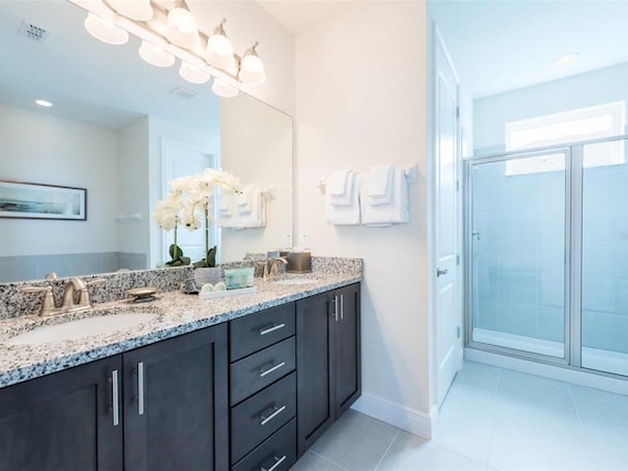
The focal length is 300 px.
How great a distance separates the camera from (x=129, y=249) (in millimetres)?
1277

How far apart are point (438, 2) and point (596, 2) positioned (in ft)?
3.34

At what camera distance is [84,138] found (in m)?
1.14

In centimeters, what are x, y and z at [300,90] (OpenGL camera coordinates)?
(-11, 108, -220)

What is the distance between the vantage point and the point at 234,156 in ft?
5.88

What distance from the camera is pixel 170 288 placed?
4.63ft

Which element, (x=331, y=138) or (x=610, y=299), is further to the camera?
(x=610, y=299)

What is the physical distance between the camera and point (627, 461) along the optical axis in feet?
4.93

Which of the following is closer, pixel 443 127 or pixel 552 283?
pixel 443 127

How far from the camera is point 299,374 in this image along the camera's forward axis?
4.42 ft

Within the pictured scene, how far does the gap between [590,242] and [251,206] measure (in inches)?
113

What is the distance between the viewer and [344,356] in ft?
5.66

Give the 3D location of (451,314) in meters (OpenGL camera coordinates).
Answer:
(1.02, -0.59, -2.23)

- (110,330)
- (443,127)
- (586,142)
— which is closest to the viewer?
(110,330)

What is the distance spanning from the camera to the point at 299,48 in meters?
2.21

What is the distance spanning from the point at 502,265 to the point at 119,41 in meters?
3.48

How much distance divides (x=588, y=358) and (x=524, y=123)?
2173 millimetres

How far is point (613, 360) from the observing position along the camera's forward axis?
7.89 feet

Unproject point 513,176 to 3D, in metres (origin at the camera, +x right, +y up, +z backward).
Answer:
(1.94, 0.58, -2.94)

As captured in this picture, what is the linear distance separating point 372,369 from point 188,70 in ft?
6.65

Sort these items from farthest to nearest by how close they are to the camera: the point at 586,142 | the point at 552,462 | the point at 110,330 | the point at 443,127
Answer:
the point at 586,142
the point at 443,127
the point at 552,462
the point at 110,330

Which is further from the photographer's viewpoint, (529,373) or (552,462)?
(529,373)

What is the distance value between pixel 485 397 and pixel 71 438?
2340mm
